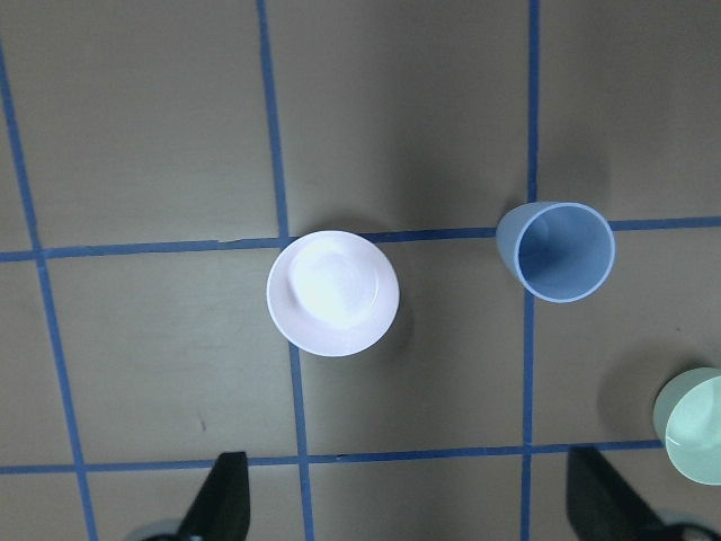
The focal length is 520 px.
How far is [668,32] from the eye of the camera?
46.8 centimetres

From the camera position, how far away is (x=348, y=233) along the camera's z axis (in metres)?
0.47

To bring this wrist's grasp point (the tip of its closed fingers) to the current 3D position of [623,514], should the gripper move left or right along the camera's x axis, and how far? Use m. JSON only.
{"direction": "right", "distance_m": 0.044}

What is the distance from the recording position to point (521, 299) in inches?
20.64

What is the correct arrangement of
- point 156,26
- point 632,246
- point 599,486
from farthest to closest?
point 632,246 > point 156,26 > point 599,486

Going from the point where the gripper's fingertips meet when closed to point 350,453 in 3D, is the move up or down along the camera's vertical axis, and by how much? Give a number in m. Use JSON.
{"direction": "down", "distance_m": 0.137}

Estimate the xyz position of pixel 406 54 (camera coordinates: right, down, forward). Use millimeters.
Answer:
(38, -197, 471)

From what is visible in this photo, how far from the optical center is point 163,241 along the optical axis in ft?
1.67

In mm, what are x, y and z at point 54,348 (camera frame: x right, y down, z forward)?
(-316, 78, 533)

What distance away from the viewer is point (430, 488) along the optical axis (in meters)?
0.57

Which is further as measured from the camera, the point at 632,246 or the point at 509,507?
the point at 509,507

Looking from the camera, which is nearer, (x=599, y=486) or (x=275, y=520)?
(x=599, y=486)

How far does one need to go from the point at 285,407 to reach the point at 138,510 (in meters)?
0.21

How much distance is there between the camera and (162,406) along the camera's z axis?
0.55 m

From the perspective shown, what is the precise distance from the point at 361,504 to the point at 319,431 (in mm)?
100

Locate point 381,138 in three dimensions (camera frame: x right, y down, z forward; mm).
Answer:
(17, -126, 487)

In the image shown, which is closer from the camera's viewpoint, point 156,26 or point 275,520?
point 156,26

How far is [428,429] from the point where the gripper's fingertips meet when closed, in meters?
0.41

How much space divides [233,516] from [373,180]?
0.40 metres

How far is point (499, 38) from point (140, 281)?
0.41 metres

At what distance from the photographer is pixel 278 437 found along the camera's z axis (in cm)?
55.8

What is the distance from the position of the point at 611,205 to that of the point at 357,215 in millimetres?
244

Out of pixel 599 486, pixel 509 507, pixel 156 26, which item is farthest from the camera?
pixel 509 507

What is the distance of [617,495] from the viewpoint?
11.8cm

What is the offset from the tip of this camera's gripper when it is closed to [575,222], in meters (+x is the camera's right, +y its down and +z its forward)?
(0.166, -0.100, 0.282)

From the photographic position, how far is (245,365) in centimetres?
53.9

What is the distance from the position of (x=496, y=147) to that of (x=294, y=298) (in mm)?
242
